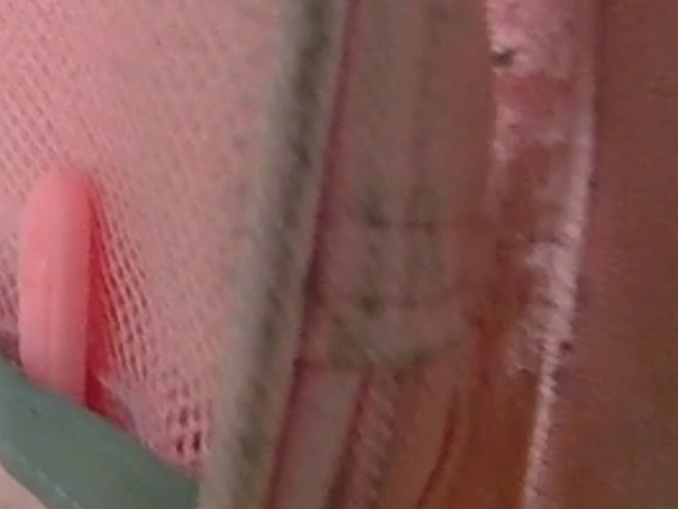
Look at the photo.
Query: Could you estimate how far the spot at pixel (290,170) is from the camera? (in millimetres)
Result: 65 millimetres
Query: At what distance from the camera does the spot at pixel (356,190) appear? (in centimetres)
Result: 6.9 centimetres
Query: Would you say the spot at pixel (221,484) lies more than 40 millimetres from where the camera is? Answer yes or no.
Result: yes
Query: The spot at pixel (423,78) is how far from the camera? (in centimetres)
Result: 7.0 centimetres
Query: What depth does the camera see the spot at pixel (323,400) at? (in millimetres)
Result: 70 millimetres
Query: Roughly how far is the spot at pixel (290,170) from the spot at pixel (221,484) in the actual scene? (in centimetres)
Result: 2.1 centimetres
